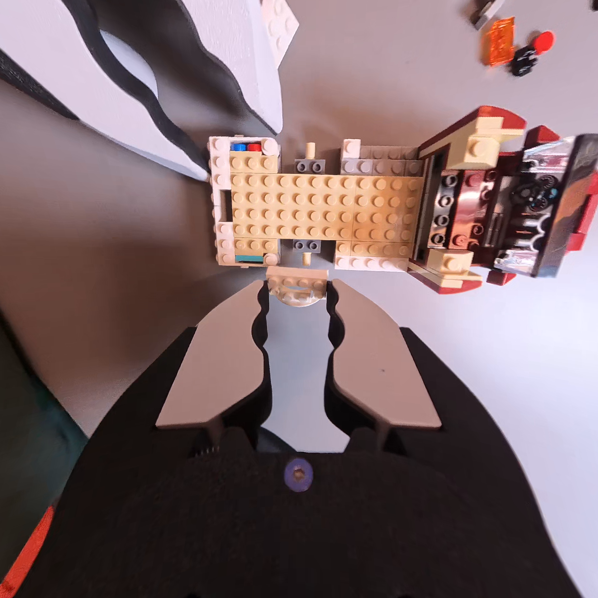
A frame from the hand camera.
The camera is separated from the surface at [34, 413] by 7.2 in.
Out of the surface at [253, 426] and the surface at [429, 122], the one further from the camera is the surface at [429, 122].
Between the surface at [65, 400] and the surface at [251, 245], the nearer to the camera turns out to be the surface at [251, 245].
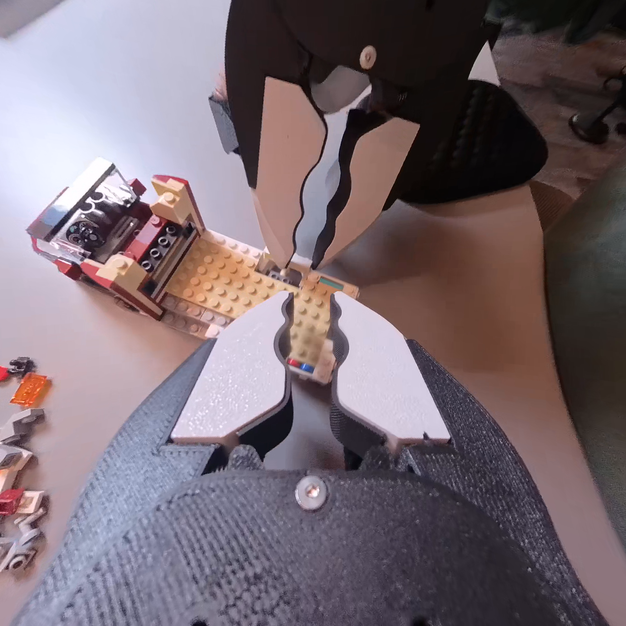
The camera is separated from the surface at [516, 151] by 9.4 in.
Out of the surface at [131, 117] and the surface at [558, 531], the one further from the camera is the surface at [131, 117].
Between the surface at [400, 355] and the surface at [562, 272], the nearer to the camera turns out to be the surface at [400, 355].
